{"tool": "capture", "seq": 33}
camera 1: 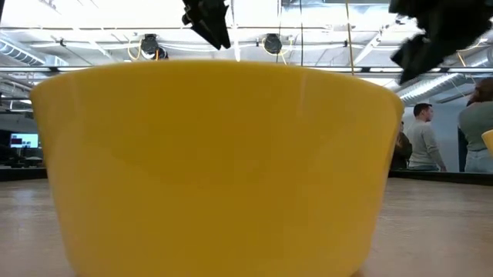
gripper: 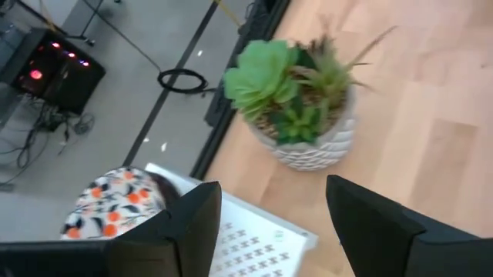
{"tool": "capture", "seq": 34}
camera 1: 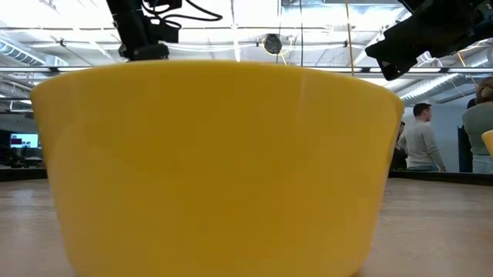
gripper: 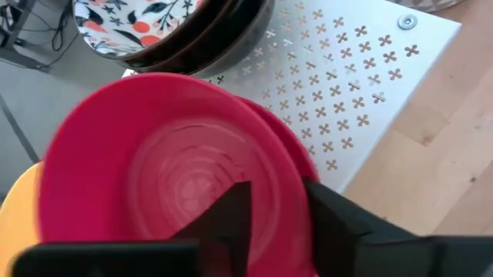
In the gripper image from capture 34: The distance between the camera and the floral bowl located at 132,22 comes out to 162 millimeters.
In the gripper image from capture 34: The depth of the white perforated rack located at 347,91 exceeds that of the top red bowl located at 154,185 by 27 millimeters.
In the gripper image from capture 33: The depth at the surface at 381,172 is 342 millimeters.
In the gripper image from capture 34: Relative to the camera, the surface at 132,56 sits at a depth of 120 millimeters.
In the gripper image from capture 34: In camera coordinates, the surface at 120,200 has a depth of 122 millimeters.
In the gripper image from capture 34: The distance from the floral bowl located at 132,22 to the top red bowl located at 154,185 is 111 millimeters.
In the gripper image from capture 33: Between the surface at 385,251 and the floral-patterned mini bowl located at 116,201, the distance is 249 millimeters.
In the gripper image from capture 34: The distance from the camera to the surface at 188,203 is 118 millimeters.
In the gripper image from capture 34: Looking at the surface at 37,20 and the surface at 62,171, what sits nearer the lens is the surface at 62,171.
